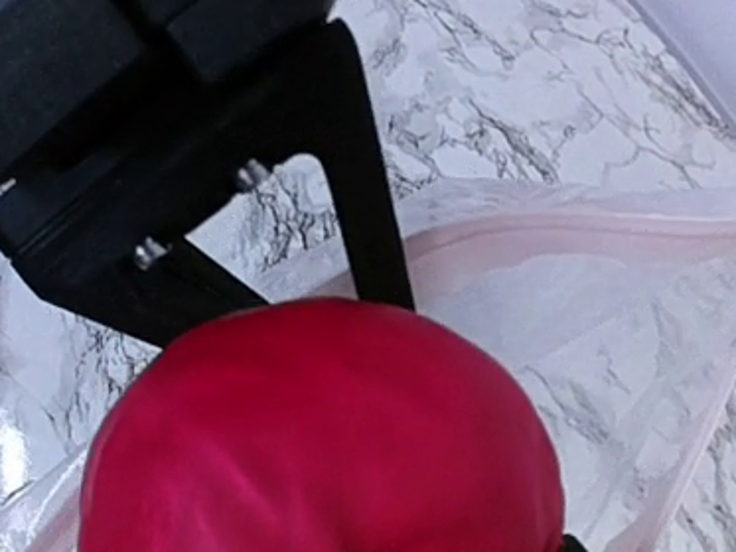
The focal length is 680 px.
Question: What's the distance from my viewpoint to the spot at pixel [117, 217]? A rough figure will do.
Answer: 4in

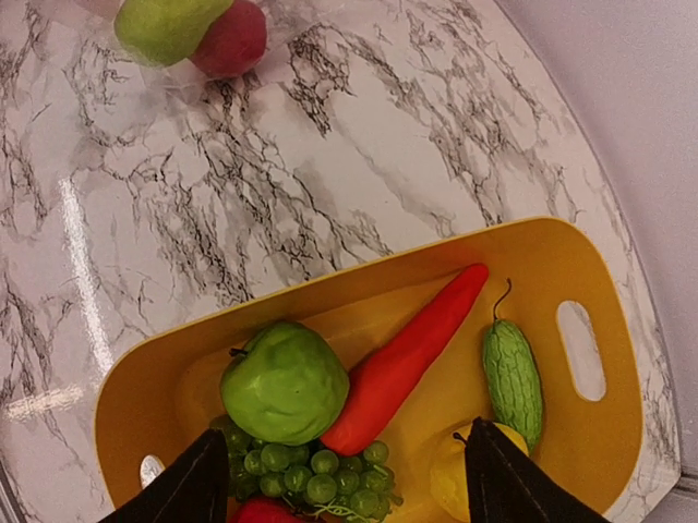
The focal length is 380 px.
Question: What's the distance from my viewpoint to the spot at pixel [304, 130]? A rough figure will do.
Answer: 12in

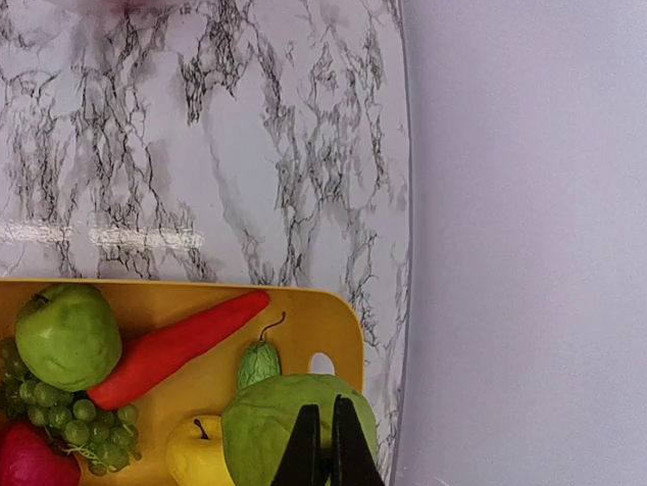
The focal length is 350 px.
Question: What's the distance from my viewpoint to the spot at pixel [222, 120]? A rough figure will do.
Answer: 12in

